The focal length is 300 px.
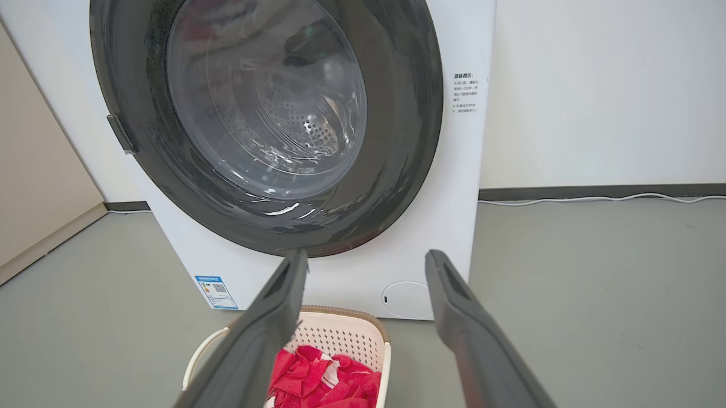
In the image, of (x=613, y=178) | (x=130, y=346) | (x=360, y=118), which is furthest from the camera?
(x=613, y=178)

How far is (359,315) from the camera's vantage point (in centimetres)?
52.6

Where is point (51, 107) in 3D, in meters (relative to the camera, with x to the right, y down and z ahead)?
(-1.385, -0.434, 1.292)

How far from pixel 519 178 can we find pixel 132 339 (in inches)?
53.77

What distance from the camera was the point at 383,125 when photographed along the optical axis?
1.424 ft

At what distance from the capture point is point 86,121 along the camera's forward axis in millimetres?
1318

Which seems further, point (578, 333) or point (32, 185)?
point (32, 185)

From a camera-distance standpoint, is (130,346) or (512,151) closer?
(130,346)

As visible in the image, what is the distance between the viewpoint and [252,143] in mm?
550

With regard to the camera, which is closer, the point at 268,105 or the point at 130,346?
the point at 268,105

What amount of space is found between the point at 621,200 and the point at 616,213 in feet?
0.317

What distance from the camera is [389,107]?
1.374 feet

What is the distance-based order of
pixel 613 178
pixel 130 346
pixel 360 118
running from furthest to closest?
pixel 613 178 > pixel 130 346 > pixel 360 118

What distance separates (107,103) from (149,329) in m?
0.608

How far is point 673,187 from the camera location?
1.042 meters

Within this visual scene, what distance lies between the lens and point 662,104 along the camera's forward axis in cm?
94.5

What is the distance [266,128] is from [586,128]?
1060 mm

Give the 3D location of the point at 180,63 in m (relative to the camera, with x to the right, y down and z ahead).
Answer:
(-0.281, -0.216, 0.470)

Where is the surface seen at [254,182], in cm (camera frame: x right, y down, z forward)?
(-20.0, -3.9, 55.2)

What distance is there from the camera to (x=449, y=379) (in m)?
0.546

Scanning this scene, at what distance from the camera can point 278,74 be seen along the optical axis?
483 mm

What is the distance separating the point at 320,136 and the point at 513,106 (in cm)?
79.0

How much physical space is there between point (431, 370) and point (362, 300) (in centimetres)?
20.6
